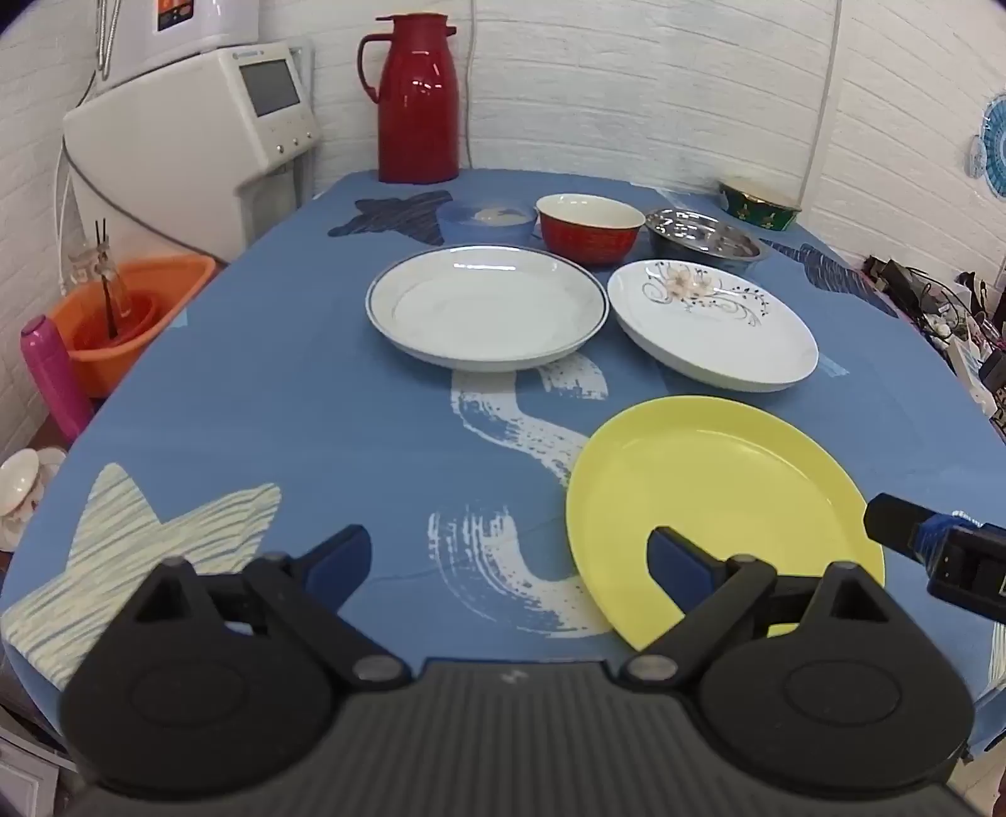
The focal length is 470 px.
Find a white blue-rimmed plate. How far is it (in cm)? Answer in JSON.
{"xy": [488, 308], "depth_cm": 35.5}
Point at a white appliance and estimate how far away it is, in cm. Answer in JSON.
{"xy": [189, 145], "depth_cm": 47.9}
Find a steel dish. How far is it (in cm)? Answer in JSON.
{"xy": [703, 234], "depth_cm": 48.0}
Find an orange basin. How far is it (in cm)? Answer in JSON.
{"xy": [126, 315], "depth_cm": 51.3}
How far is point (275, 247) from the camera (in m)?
0.463
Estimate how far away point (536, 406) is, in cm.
29.1
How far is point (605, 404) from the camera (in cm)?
29.6
